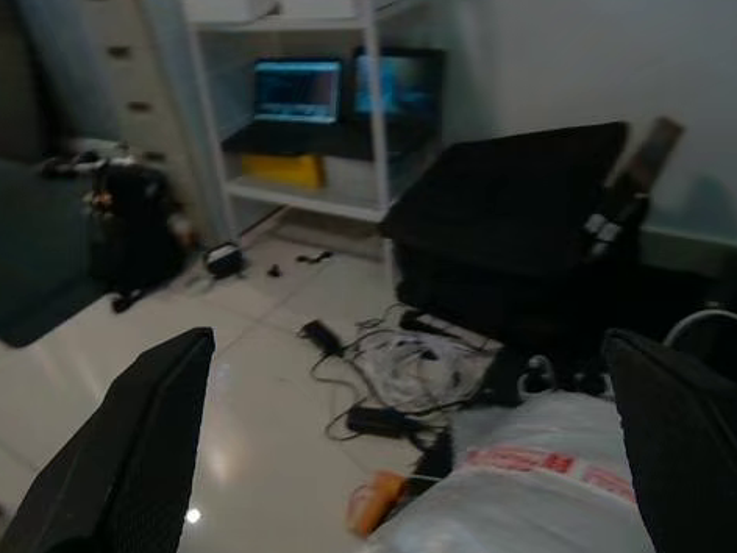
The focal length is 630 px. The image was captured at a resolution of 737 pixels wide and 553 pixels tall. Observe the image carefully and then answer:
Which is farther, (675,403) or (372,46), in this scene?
(372,46)

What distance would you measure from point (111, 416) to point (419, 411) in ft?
3.744

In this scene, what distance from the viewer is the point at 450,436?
3.653 feet

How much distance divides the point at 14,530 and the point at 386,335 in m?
1.335

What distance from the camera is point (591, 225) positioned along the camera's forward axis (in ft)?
3.551

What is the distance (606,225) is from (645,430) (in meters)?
1.033

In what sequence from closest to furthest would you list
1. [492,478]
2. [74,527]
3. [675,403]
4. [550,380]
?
[74,527]
[675,403]
[492,478]
[550,380]

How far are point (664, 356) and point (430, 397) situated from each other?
1.134 meters

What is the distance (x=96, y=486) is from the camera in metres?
0.070

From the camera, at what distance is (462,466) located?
30.46 inches

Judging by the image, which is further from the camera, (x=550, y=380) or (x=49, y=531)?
(x=550, y=380)

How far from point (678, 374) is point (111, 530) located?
0.075m

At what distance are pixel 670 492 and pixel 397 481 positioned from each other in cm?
102.4

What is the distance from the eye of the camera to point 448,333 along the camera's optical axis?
53.00 inches

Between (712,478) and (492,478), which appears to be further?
(492,478)

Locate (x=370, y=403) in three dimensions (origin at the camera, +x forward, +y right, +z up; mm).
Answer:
(1243, 3, -245)

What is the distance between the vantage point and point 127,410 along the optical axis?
8.2 cm

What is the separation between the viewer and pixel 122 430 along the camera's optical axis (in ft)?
0.256

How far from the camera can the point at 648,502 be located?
9.7cm

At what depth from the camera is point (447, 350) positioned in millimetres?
1305

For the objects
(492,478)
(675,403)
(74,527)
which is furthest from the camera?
(492,478)

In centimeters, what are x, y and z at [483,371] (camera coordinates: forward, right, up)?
(123.5, 21.6, -18.0)

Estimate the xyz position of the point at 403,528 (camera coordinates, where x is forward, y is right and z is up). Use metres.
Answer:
(0.651, 0.034, -0.253)
